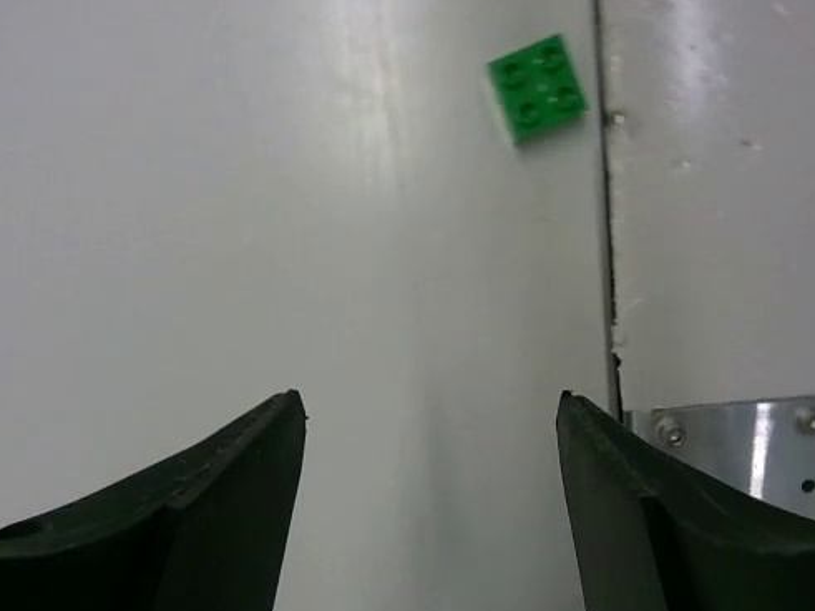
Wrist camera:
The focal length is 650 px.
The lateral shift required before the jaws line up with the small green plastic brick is 3.8 cm right.
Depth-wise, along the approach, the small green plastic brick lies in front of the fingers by 15.4 cm.
